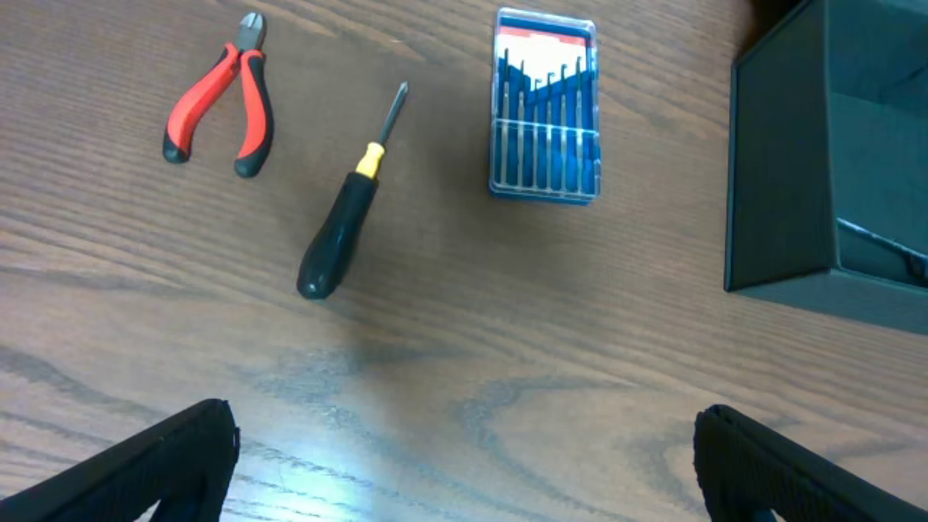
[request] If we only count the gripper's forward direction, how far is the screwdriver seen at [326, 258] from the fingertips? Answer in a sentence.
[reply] The along-axis distance from the fingertips to the screwdriver seen at [326, 258] works out to 16.3 centimeters.
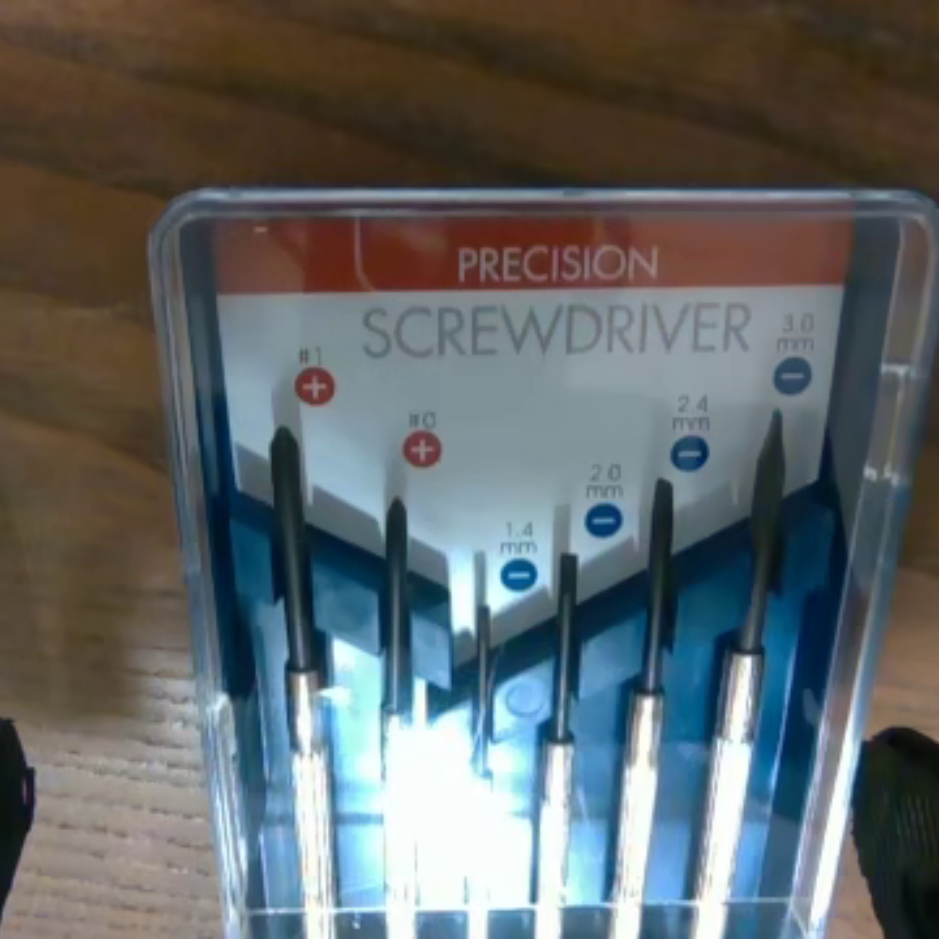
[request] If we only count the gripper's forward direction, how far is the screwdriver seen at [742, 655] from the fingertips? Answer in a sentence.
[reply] The along-axis distance from the fingertips to the screwdriver seen at [742, 655] works out to 0.8 centimeters.
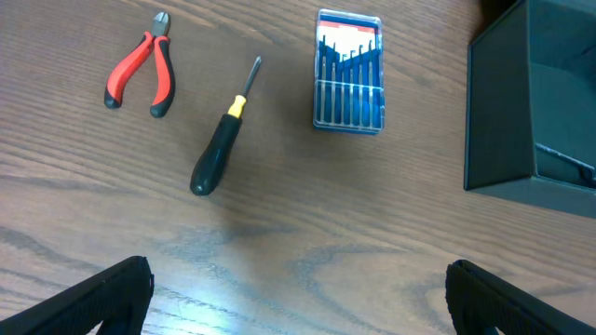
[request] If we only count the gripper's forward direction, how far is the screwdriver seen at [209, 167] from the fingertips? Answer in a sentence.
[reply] The along-axis distance from the fingertips to the screwdriver seen at [209, 167] works out to 16.4 centimeters.
